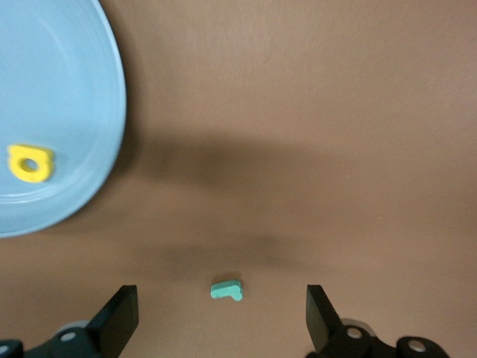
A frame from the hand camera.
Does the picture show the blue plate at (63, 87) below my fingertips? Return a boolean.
False.
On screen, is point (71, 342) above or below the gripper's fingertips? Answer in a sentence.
Point (71, 342) appears below the gripper's fingertips in the picture.
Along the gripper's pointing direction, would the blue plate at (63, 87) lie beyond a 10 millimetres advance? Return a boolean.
True
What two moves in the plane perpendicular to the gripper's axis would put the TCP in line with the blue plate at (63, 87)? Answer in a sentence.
To center the blue plate at (63, 87) on the tool axis, the gripper moves 10.4 centimetres left and 12.1 centimetres up.
